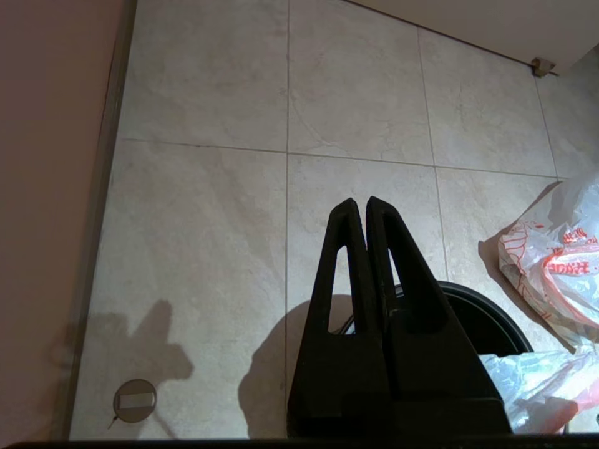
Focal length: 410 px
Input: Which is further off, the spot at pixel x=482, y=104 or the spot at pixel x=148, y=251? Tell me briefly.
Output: The spot at pixel x=482, y=104 is more distant.
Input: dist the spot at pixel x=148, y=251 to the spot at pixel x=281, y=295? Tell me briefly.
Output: Around 232 mm.
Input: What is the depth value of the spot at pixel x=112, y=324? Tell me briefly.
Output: The camera is 641 mm from the spot at pixel x=112, y=324.
